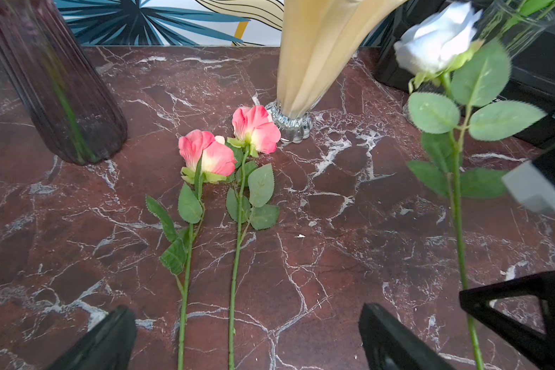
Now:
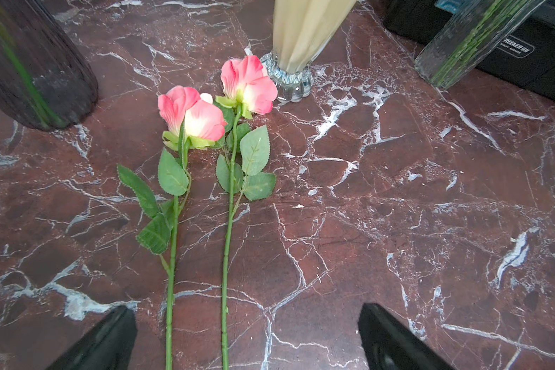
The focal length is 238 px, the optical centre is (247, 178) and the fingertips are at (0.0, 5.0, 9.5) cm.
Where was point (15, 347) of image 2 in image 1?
[42, 359]
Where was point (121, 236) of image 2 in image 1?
[141, 259]
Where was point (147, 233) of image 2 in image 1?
[168, 255]
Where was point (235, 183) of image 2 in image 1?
[243, 214]
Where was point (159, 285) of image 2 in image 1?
[173, 306]
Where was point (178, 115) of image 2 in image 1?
[196, 154]
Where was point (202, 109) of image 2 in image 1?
[216, 149]
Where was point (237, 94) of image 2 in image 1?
[245, 137]
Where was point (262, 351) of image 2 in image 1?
out of view
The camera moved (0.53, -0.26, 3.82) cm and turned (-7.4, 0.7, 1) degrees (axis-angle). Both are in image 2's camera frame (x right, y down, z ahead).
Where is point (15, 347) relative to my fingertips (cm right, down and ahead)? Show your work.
Same point in image 1: (42, 359)
Lens distortion: small
Without the rotation = (42, 359) rotated by (7.4, -0.7, -1) degrees = (57, 319)
Shift in x = 57 - 15 = 42 px
Pixels from centre = 57 - 247 = -190 px
Depth = (focal length × move right - pixels from centre × move ahead) / shift = (238 × 0.53 - (-190) × 3.82) / 42 = (126.14 - (-725.8)) / 42 = 851.94 / 42 = 20.3 cm
Right of the camera ≈ -19.9 cm
Down from the camera ≈ 13.5 cm
From the fingertips = (right, down, depth) - fingertips = (-19.9, 13.5, 20.3) - (0.0, 5.0, 9.5) = (-19.9, 8.5, 10.8) cm
Between the fingers? no
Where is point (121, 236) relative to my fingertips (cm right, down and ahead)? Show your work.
Same point in image 1: (141, 259)
Lens distortion: small
Without the rotation = (141, 259) rotated by (7.4, -0.7, -1) degrees = (142, 228)
Shift in x = 142 - 121 = 21 px
Pixels from centre = 142 - 247 = -105 px
Depth = (focal length × move right - pixels from centre × move ahead) / shift = (238 × 0.53 - (-105) × 3.82) / 21 = (126.14 - (-401.1)) / 21 = 527.24 / 21 = 25.1 cm
Right of the camera ≈ -13.3 cm
Down from the camera ≈ 5.7 cm
From the fingertips = (right, down, depth) - fingertips = (-13.3, 5.7, 25.1) - (0.0, 5.0, 9.5) = (-13.3, 0.7, 15.6) cm
Between the fingers? no
